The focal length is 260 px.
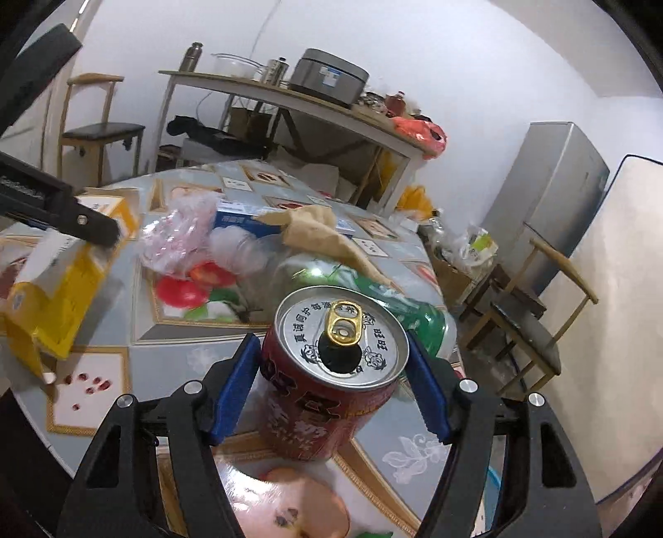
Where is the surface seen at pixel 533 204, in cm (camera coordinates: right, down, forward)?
(138.5, -47.0, 126.0)

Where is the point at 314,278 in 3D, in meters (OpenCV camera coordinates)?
(-0.010, 0.004, 0.190)

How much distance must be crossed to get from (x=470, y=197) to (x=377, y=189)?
2.915ft

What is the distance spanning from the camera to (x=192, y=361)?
15.5 cm

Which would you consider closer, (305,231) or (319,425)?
(319,425)

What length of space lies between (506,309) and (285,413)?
95.5 cm

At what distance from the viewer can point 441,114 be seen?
1.646 meters

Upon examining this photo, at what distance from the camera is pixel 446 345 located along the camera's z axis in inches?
7.25

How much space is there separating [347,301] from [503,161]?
2370 millimetres

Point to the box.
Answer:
(62, 290)

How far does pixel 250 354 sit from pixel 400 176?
2.651 ft

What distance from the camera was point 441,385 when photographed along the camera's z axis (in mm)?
74

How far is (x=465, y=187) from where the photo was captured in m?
1.877

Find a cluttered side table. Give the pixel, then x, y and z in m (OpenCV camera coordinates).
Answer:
(290, 99), at (-0.131, -0.601, 0.726)

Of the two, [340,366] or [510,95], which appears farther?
[510,95]

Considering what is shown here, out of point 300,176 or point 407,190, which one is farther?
point 407,190

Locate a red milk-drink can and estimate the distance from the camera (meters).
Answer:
(332, 397), 0.082 meters

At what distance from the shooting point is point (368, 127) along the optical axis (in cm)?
71.9

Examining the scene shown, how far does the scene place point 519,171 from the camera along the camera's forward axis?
1.506 m

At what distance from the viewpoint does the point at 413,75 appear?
154.0cm
